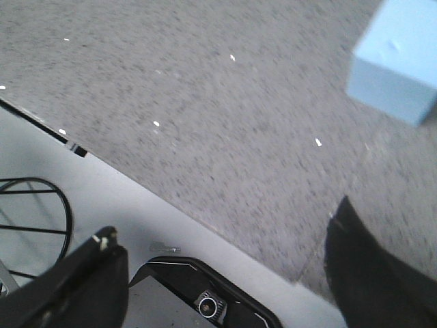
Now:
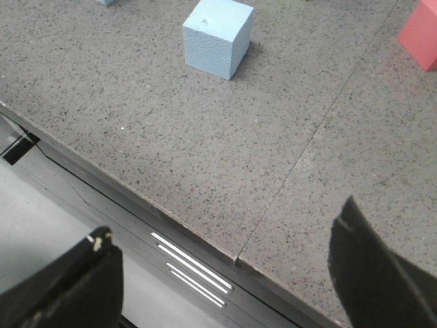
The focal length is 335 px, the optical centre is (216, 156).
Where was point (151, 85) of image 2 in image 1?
[181, 76]
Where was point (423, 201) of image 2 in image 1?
out of view
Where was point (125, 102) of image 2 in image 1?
[156, 103]
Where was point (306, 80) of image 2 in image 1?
hidden
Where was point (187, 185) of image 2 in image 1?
[231, 197]
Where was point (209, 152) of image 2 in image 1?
[253, 152]
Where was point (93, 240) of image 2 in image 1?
on the gripper
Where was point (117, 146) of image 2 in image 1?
[153, 157]
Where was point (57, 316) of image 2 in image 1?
on the gripper
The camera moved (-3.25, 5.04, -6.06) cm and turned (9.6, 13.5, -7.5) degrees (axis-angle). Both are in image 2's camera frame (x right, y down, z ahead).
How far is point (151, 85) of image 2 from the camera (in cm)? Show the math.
In image 1: (181, 76)
Lens distortion: small
With the camera's turn undone = (181, 76) rotated by (-9.6, -13.5, 7.5) degrees = (107, 122)
Shift in x = 107 - 151 = -44 px
Pixels from centre = 107 - 216 = -109 px
Depth = (focal length * move right - pixels from centre * move ahead) / shift = (335 * (-3.25) - (-109) * (-6.06)) / (-44) = (-1088.75 - 660.54) / (-44) = -1749.29 / (-44) = 39.8 cm
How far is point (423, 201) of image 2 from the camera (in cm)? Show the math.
In image 1: out of view, so can't triangulate
Depth by eye: about 33.5 cm
